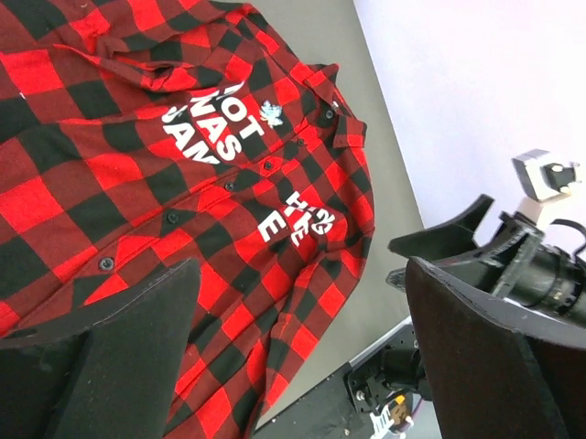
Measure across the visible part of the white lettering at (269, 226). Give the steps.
Actual size ≈ 3.5 cm
Opposite edges: (261, 234), (281, 217)
Size in pixels = √((281 − 261)² + (234 − 217)²) = 26 px
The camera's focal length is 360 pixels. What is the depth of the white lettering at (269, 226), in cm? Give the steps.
Depth = focal length × actual size / size in pixels = 360 × 3.5 / 26 = 48.5 cm
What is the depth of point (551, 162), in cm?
30.6
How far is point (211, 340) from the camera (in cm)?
39.9
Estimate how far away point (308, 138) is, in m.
0.573
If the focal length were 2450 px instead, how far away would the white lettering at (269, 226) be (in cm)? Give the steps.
Depth = focal length × actual size / size in pixels = 2450 × 3.5 / 26 = 329.8 cm
